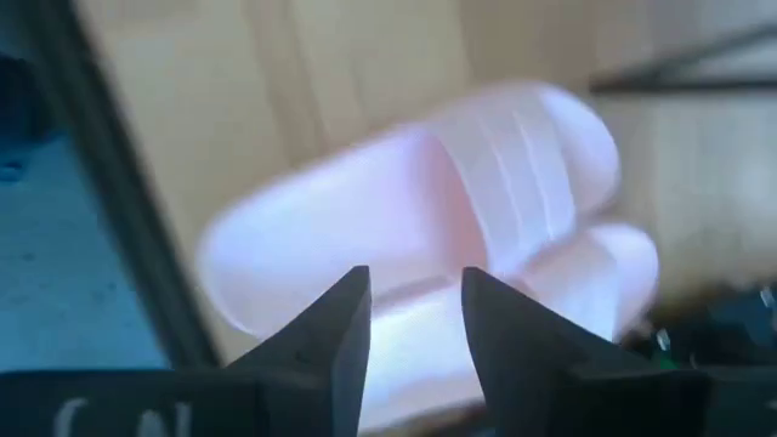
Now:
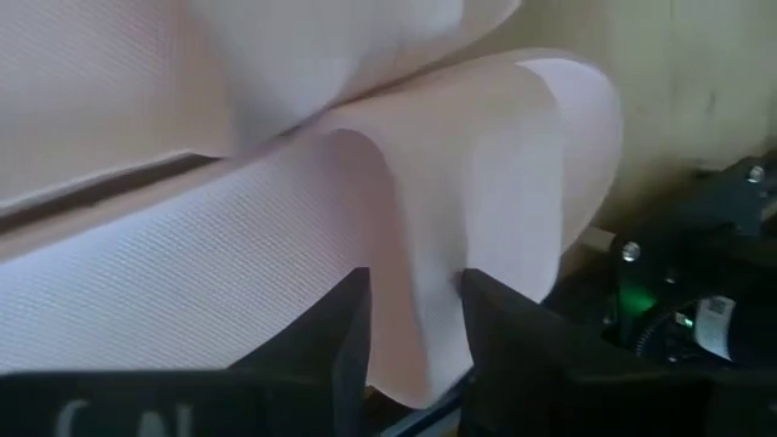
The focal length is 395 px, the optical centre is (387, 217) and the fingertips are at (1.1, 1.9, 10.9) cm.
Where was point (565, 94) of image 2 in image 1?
[619, 249]
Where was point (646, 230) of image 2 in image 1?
[678, 327]
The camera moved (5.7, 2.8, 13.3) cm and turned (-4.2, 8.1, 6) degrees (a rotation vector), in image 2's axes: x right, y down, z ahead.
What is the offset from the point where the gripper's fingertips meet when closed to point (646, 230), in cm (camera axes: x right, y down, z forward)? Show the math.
Match in image 1: (678, 327)
Lens distortion: too large to triangulate
Depth by eye ≈ 20.0 cm
Right of the camera ≈ 13.3 cm
Down from the camera ≈ 0.6 cm
From the fingertips = (right, down, depth) - fingertips = (13.3, 0.6, 20.0) - (1.1, 1.9, 10.9) = (12.2, -1.3, 9.1) cm
Between the fingers? no
